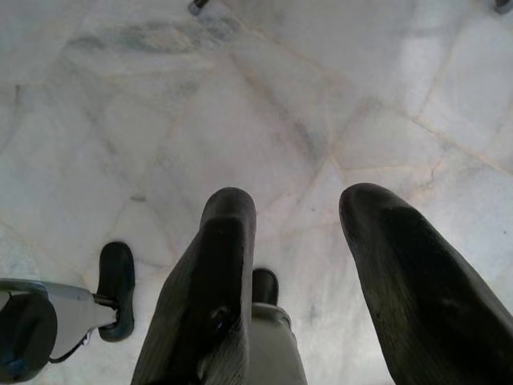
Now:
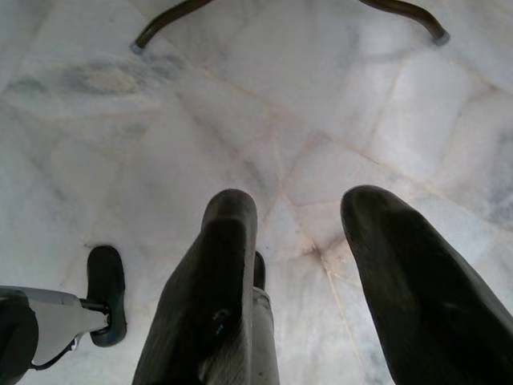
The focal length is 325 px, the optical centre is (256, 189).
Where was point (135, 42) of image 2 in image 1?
[193, 3]
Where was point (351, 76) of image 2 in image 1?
[406, 44]
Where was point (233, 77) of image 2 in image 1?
[287, 40]
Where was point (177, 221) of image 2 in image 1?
[224, 179]
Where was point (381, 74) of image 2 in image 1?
[438, 42]
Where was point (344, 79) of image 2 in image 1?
[399, 46]
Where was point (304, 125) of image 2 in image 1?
[356, 90]
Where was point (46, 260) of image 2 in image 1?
[94, 210]
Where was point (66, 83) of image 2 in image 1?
[123, 41]
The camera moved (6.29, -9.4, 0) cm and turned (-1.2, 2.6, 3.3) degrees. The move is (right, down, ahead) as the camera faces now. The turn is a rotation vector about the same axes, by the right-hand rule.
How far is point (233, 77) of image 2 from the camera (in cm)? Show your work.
In image 1: (287, 40)
Lens distortion: small
Corrected for the turn = (287, 40) rotated by (1.2, -2.6, -3.3) degrees = (264, 31)
Disparity in y = 31 - 77 = -46 px
Pixels from centre = 31 - 189 = -158 px
Depth = (focal length · move down - pixels from centre · move ahead) / disparity = (325 · (-9.4) - (-158) · 0) / (-46) = (-3055 - 0) / (-46) = -3055 / (-46) = 66.4 cm
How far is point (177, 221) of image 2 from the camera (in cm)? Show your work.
In image 1: (224, 179)
Lens distortion: small
Corrected for the turn = (224, 179) rotated by (1.2, -2.6, -3.3) degrees = (208, 174)
Disparity in y = 174 - 221 = -47 px
Pixels from centre = 174 - 189 = -15 px
Depth = (focal length · move down - pixels from centre · move ahead) / disparity = (325 · (-9.4) - (-15) · 0) / (-47) = (-3055 - 0) / (-47) = -3055 / (-47) = 65.0 cm
